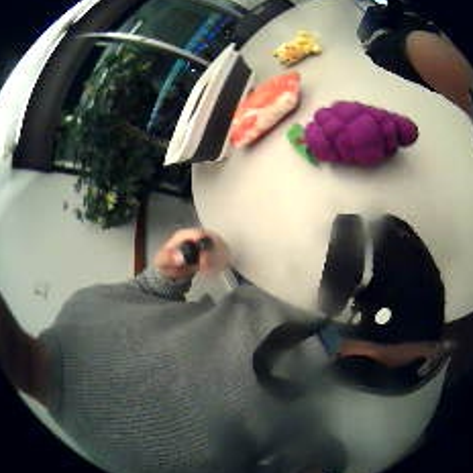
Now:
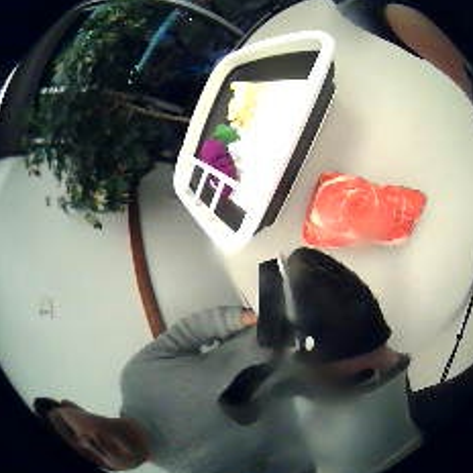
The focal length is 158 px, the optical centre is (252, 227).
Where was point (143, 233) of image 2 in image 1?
[147, 241]
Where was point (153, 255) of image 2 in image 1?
[152, 265]
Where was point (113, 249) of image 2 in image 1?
[115, 254]
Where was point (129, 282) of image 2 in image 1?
[124, 283]
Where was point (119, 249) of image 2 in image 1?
[120, 255]
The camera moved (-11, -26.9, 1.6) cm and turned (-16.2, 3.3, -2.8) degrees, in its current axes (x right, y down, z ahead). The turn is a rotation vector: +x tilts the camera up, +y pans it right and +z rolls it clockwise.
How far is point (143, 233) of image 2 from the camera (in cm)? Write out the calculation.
Match in image 1: (147, 241)
Lens distortion: too large to triangulate
Estimated depth ~ 113.9 cm
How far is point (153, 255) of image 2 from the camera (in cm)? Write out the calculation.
Match in image 1: (152, 265)
Lens distortion: too large to triangulate
Estimated depth ~ 107.3 cm
